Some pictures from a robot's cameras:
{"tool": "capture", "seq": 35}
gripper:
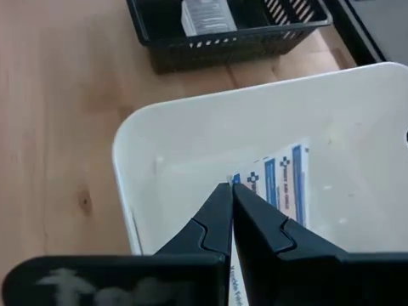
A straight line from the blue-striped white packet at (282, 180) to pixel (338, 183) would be 50mm long.
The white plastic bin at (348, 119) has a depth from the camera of 216mm.
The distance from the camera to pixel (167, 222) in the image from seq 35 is 191mm.
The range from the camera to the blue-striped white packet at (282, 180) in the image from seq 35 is 212mm.
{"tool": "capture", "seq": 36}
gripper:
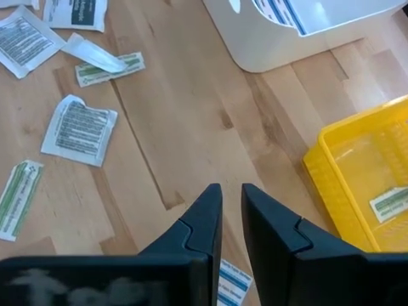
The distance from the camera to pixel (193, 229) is 69mm.
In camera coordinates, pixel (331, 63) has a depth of 296mm.
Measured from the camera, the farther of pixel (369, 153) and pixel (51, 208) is pixel (369, 153).
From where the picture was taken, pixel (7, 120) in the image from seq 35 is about 201mm away.
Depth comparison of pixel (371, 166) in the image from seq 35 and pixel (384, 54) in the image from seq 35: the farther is pixel (384, 54) in the image from seq 35.
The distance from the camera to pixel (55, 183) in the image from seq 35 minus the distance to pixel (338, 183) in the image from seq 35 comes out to -30mm.
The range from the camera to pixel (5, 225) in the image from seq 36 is 211mm.
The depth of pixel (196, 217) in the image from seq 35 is 76mm.
